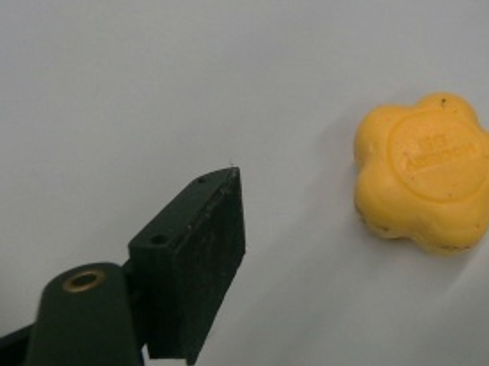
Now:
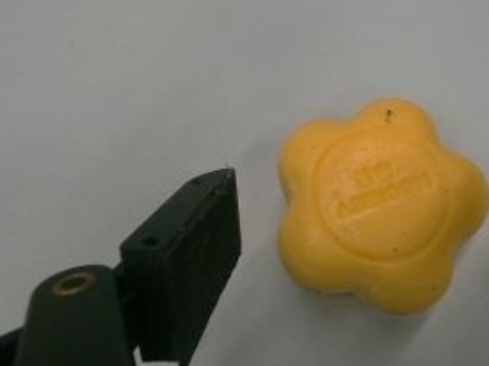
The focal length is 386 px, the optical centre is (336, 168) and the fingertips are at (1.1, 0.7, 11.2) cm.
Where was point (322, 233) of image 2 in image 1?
[395, 180]
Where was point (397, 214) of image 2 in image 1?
[450, 170]
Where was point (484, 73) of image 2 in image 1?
out of view
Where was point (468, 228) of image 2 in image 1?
out of view
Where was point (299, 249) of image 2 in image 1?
[377, 191]
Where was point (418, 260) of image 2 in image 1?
[467, 203]
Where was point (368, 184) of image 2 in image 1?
[429, 149]
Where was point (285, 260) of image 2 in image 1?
[362, 201]
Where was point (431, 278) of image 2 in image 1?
[475, 217]
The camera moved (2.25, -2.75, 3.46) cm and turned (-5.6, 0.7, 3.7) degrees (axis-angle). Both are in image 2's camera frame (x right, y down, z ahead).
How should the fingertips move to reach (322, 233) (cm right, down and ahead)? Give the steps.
In image 1: (395, 180)
Lens distortion: small
Corrected for the turn = (395, 180) rotated by (5.6, -0.7, -3.7) degrees = (390, 139)
Shift in y = 139 - 233 = -94 px
Pixels from centre = 139 - 168 = -29 px
Depth = (focal length * move down - pixels from centre * move ahead) / shift = (386 * (-2.75) - (-29) * 3.46) / (-94) = (-1061.5 - (-100.34)) / (-94) = -961.16 / (-94) = 10.2 cm
Right of the camera = (x - centre x) * depth / focal length = (322 - 336) * 10.2 / 386 = -0.4 cm
Down from the camera = (y - centre y) * depth / focal length = (233 - 168) * 10.2 / 386 = 1.7 cm
From the fingertips = (right, down, depth) - fingertips = (-0.4, 1.7, 10.2) - (1.1, 0.7, 11.2) = (-1.5, 1.0, -1.0) cm
Would closing now pinch that exact spot? yes
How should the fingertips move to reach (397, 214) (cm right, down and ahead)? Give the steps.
In image 1: (450, 170)
Lens distortion: small
Corrected for the turn = (450, 170) rotated by (5.6, -0.7, -3.7) degrees = (444, 125)
Shift in y = 125 - 214 = -89 px
Pixels from centre = 125 - 168 = -43 px
Depth = (focal length * move down - pixels from centre * move ahead) / shift = (386 * (-2.75) - (-43) * 3.46) / (-89) = (-1061.5 - (-148.78)) / (-89) = -912.72 / (-89) = 10.3 cm
Right of the camera = (x - centre x) * depth / focal length = (397 - 336) * 10.3 / 386 = 1.6 cm
Down from the camera = (y - centre y) * depth / focal length = (214 - 168) * 10.3 / 386 = 1.2 cm
From the fingertips = (right, down, depth) - fingertips = (1.6, 1.2, 10.3) - (1.1, 0.7, 11.2) = (0.5, 0.5, -0.9) cm
Would closing now pinch that exact spot? yes
